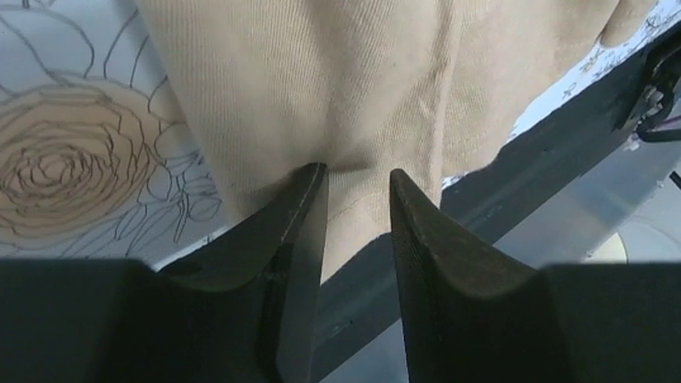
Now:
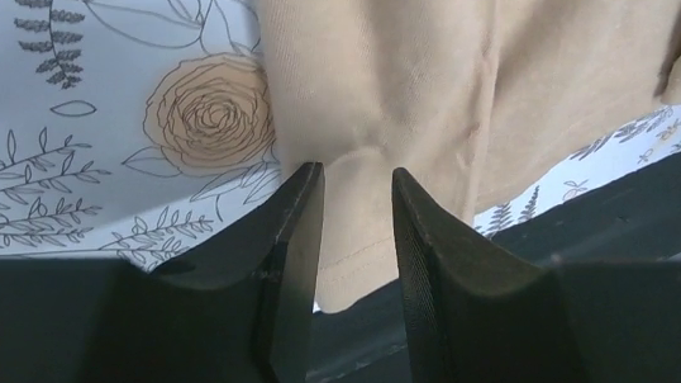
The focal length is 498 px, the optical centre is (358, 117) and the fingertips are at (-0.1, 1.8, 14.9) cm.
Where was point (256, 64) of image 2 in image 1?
[98, 92]
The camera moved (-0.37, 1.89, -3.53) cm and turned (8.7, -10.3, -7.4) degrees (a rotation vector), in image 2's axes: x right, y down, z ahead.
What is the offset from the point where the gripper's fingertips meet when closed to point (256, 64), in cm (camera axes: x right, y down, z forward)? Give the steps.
In image 1: (98, 92)
Lens distortion: small
Without the rotation = (98, 92) rotated by (-8.7, 10.3, 7.4) degrees = (203, 141)
Shift in y = 141 - 64 = 77 px
Pixels from centre = 141 - 117 = 24 px
Depth = (focal length * move down - pixels from centre * move ahead) / shift = (498 * 1.89 - 24 * (-3.53)) / 77 = (941.22 - (-84.72)) / 77 = 1025.94 / 77 = 13.3 cm
Right of the camera = (x - centre x) * depth / focal length = (256 - 358) * 13.3 / 498 = -2.7 cm
Down from the camera = (y - centre y) * depth / focal length = (64 - 117) * 13.3 / 498 = -1.4 cm
From the fingertips = (right, down, depth) - fingertips = (-2.7, -1.4, 13.3) - (-0.1, 1.8, 14.9) = (-2.6, -3.2, -1.6) cm
Is that point where the fingertips would close? no
